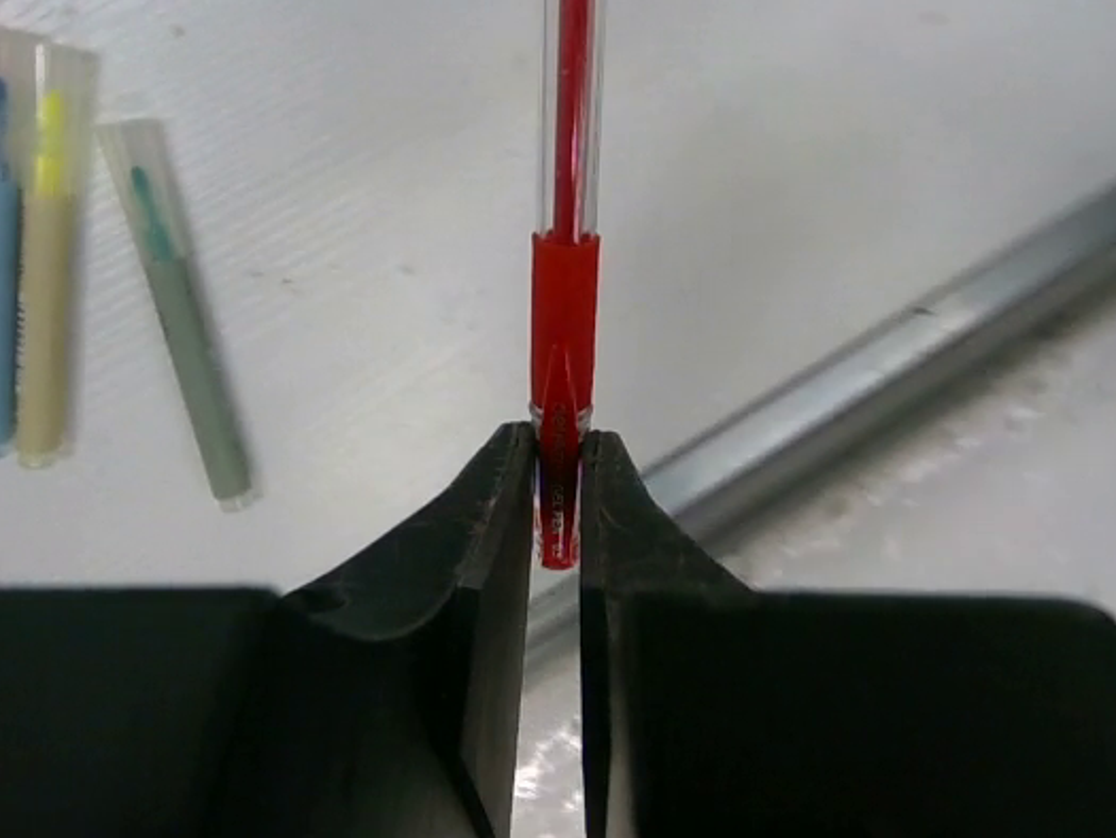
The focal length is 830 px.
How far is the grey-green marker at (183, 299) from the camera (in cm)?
24.5
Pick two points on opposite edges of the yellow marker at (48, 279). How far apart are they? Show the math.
True size ≈ 11.9 cm
Endpoints: (33, 467), (68, 49)
Apparent size = sqrt((68 - 33)^2 + (467 - 49)^2) = 419 px
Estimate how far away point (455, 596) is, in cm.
7.4
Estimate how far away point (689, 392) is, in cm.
29.4
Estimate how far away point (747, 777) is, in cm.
3.0
